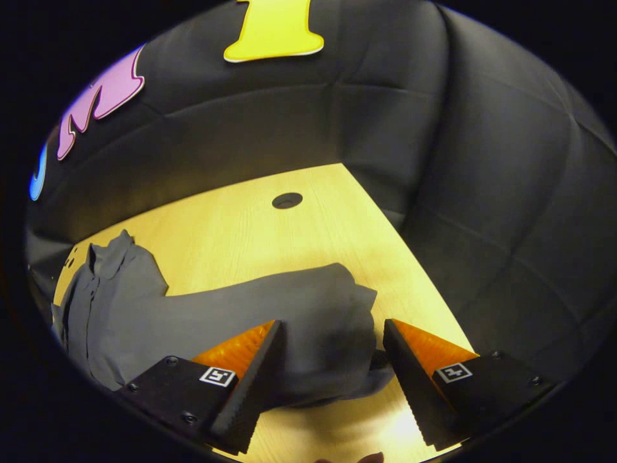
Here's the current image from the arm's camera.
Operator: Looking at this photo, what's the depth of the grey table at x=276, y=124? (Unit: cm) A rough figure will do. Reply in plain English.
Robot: This image doesn't seem to have a grey table in it.
Operator: Point to the yellow wooden table, then give the depth in cm.
Robot: x=249, y=231, 29 cm
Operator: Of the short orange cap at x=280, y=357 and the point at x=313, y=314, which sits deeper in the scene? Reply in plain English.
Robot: I can't find the short orange cap in this picture.
